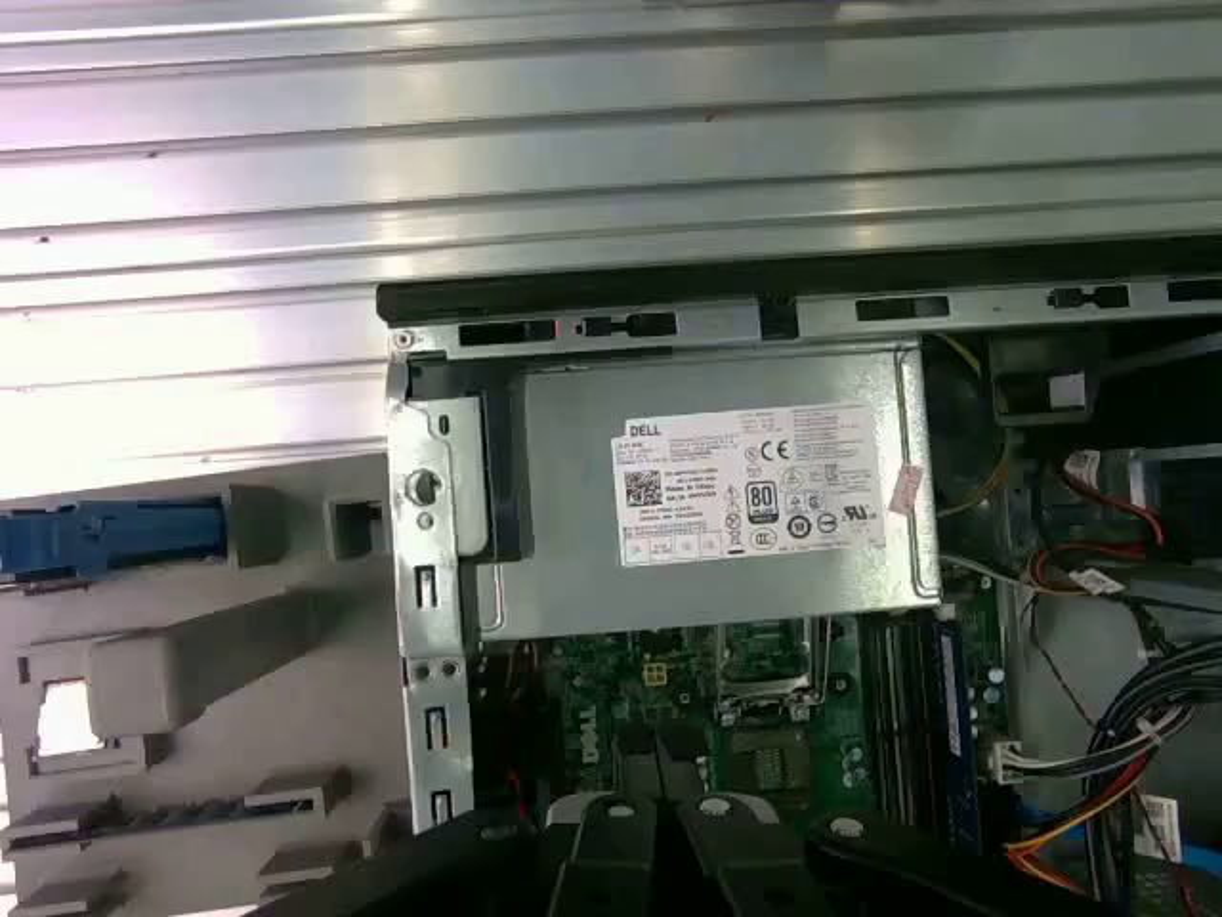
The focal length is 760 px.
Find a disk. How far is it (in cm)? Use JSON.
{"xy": [105, 539], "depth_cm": 25.2}
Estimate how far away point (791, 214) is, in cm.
38.9
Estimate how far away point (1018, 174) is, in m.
0.393
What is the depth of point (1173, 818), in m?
0.315
